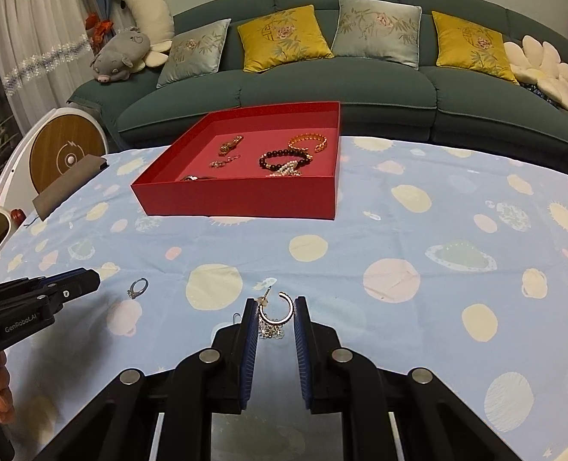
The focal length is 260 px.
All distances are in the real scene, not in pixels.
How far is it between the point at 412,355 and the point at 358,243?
10.9 centimetres

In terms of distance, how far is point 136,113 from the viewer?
39.60 inches

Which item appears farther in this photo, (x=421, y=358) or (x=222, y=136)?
(x=222, y=136)

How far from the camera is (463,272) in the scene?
18.5 cm

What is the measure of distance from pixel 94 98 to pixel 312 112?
49.04 inches

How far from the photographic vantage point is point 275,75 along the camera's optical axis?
0.885 meters

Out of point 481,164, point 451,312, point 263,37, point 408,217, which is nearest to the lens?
point 451,312

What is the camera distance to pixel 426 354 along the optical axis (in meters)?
0.145

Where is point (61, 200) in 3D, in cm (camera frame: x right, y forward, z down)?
(-46.6, 40.7, -6.8)

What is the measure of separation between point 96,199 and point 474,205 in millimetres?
558

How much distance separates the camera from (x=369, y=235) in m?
0.232

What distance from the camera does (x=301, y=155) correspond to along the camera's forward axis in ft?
1.148

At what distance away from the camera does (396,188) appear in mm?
275

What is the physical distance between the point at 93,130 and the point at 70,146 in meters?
0.158

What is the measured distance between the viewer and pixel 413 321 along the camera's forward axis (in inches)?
6.53

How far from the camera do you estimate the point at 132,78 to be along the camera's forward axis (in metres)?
1.087

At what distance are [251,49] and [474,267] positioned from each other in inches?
50.05

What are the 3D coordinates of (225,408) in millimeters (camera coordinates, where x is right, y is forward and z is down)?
(-16, 61, 51)

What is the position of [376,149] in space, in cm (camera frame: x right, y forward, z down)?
(13.0, 34.5, -11.4)

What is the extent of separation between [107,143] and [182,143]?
3.587 ft

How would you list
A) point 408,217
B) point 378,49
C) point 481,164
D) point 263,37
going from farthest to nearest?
point 263,37 → point 378,49 → point 481,164 → point 408,217

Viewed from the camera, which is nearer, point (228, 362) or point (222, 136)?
point (228, 362)

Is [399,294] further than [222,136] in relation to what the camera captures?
No
